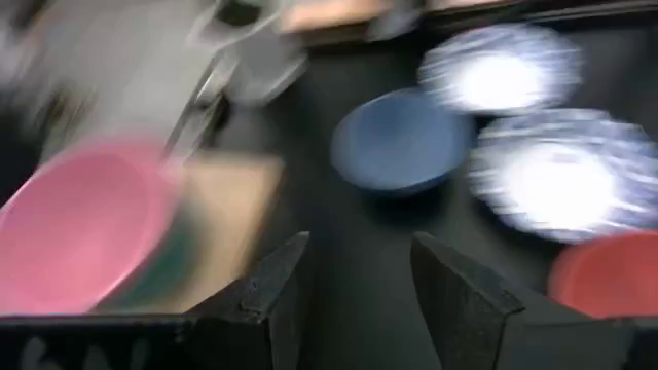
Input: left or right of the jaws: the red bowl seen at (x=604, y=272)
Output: right
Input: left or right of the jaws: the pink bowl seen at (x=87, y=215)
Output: left
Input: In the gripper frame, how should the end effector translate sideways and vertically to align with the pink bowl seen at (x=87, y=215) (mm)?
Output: 217 mm to the left / 61 mm down
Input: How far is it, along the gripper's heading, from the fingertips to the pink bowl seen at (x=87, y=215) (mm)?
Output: 157 mm
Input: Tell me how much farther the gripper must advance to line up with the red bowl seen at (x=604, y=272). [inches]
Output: 7.2 in
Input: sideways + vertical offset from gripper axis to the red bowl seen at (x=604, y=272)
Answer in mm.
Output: 260 mm to the right / 135 mm down
